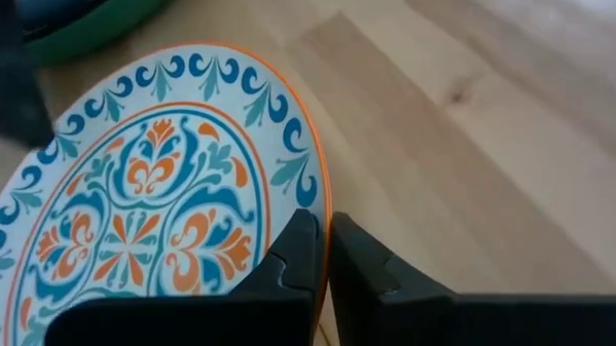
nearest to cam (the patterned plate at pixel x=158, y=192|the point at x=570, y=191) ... The point at x=570, y=191.
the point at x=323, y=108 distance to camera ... 17.3 cm.
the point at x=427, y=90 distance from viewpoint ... 16.1 cm.
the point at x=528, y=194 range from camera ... 12.9 cm.
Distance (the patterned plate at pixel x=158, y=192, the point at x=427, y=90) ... 13.9 cm.
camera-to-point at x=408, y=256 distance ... 13.1 cm.
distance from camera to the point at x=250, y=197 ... 14.0 cm.
